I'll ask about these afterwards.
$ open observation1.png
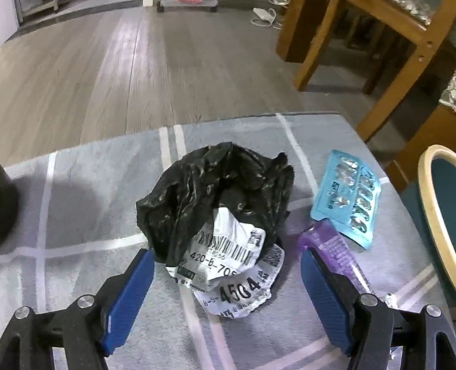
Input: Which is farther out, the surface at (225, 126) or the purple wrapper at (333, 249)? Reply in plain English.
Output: It would be the surface at (225, 126).
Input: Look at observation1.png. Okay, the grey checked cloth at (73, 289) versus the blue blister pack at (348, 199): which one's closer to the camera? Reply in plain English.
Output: The grey checked cloth is in front.
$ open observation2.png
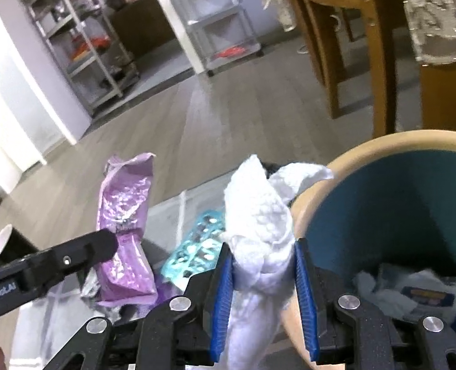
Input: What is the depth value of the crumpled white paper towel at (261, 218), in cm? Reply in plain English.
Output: Depth: 10.7 cm.
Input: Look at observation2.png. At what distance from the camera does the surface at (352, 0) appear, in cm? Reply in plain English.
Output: Around 33.3 cm.
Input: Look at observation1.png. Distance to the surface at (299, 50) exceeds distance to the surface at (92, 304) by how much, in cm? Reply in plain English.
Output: Depth difference is 74.8 cm.
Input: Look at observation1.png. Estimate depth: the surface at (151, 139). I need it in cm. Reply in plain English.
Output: Maybe 21.9 cm.
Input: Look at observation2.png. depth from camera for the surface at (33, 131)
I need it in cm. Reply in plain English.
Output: 186.8 cm, roughly.
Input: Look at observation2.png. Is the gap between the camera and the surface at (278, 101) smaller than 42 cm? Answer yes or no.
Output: No
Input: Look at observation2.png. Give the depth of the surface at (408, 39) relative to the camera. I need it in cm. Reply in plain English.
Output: Approximately 93.2 cm.
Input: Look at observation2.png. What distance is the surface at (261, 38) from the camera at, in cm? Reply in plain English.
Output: Roughly 146.4 cm from the viewpoint.
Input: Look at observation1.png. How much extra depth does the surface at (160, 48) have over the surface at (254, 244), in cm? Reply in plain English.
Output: 65.4 cm behind.
